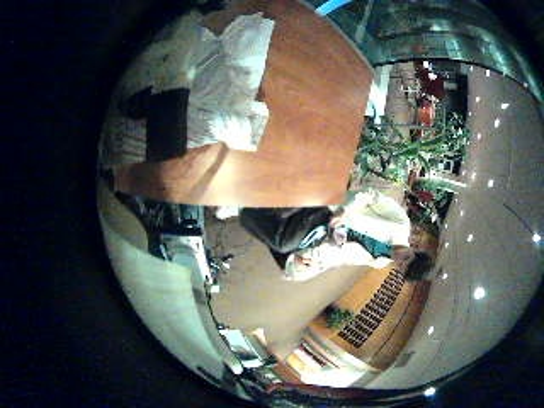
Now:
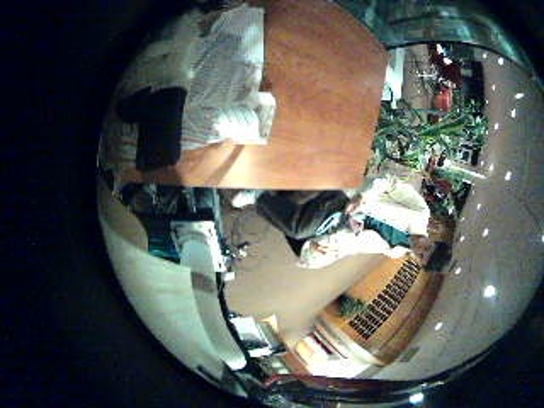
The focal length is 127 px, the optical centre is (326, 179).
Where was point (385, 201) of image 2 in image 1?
[366, 214]
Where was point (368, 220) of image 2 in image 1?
[350, 232]
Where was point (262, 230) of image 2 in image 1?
[246, 243]
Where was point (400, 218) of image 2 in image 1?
[382, 230]
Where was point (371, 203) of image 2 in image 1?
[353, 216]
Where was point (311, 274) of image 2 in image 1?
[297, 286]
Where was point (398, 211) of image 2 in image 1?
[380, 224]
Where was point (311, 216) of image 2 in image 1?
[295, 230]
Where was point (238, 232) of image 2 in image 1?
[223, 244]
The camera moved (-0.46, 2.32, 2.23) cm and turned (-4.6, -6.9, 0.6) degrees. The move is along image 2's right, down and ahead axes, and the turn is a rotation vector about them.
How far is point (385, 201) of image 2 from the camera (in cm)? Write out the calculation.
Same point in image 1: (366, 214)
Lens distortion: small
With the camera's turn undone = (366, 214) rotated by (4.6, 6.9, -0.6) degrees = (383, 204)
Parallax in y = 204 − 201 = 3 px, too small to triangulate
Estimated depth ≈ 77.3 cm
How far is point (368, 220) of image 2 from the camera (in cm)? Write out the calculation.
Same point in image 1: (350, 232)
Lens distortion: small
With the camera's turn undone = (350, 232) rotated by (4.6, 6.9, -0.6) degrees = (366, 221)
Parallax in x = 366 − 368 = -2 px, too small to triangulate
Estimated depth ≈ 80.3 cm
